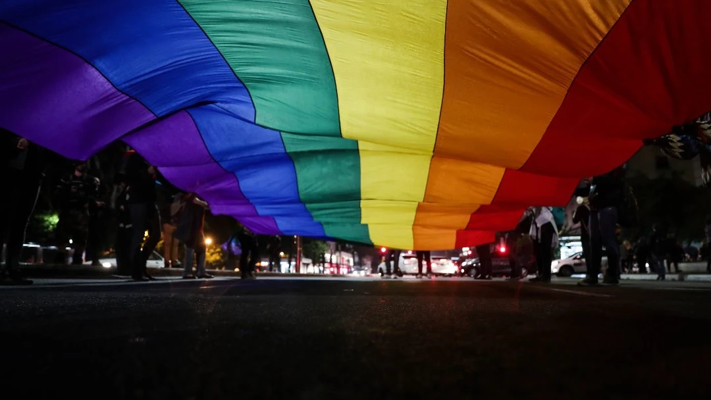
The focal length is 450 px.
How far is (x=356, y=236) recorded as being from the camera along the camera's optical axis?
881 centimetres

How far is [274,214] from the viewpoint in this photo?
8.07 m

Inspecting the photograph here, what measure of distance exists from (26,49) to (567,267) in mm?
21114

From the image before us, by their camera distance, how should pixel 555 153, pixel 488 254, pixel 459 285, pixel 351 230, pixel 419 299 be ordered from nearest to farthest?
pixel 419 299 → pixel 555 153 → pixel 459 285 → pixel 351 230 → pixel 488 254

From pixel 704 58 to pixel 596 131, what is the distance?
3.60 ft

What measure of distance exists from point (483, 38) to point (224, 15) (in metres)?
2.06

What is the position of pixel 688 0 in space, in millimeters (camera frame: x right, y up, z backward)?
(2326, 1397, -3127)

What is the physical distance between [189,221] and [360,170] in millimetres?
3443

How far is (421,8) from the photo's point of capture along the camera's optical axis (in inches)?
134

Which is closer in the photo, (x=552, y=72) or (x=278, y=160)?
(x=552, y=72)

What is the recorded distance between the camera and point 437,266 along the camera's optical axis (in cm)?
2330

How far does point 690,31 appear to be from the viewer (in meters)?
3.31

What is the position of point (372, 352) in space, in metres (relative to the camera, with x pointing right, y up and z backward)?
(0.05, -0.41, -1.20)

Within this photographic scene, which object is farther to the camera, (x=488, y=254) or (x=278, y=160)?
(x=488, y=254)

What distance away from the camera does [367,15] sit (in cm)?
346

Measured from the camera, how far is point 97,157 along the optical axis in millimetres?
18109

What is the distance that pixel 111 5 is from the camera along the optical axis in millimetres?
3303

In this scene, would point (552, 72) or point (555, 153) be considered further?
point (555, 153)

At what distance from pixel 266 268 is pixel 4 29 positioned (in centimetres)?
4217

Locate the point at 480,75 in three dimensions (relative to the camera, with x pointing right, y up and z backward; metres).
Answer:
(1.11, 1.11, -3.97)

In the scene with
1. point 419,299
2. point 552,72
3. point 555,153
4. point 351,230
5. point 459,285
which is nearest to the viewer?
point 419,299

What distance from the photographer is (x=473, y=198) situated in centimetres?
660

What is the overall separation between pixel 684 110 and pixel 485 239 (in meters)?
5.21
